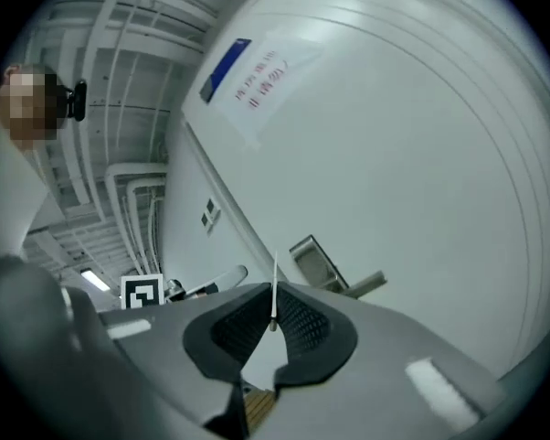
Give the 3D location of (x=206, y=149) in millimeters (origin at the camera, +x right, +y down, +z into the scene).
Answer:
(-242, -247, 428)

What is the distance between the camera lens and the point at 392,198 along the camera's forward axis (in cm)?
19.4

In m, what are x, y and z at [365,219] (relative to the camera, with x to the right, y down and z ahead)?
(0.166, -0.001, 0.225)

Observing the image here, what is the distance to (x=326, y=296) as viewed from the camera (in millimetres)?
77

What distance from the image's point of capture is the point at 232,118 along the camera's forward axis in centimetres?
34.3

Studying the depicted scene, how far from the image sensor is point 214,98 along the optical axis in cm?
37.1

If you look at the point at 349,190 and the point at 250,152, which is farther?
the point at 250,152

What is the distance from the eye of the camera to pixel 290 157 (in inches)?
11.01

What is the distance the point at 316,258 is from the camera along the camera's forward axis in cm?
28.6

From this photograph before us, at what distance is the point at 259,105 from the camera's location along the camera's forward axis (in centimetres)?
29.1

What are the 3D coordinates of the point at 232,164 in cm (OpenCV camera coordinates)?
(-12.3, -16.1, 37.3)

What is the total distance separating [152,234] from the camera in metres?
1.432

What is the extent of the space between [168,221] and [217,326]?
1509mm

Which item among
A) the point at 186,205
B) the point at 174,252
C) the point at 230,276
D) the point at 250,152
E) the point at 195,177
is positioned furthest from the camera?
the point at 174,252

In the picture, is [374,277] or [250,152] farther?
[250,152]

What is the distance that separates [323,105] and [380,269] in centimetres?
34.2

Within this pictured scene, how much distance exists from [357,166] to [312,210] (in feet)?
0.394

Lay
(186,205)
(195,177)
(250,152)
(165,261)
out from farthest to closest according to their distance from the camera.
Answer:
(165,261), (186,205), (195,177), (250,152)

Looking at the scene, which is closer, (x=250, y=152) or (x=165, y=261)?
(x=250, y=152)

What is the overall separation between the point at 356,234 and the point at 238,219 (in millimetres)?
377

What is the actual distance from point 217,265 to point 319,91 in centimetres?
81.6

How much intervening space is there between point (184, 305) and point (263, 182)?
0.990 ft

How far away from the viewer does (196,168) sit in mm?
630
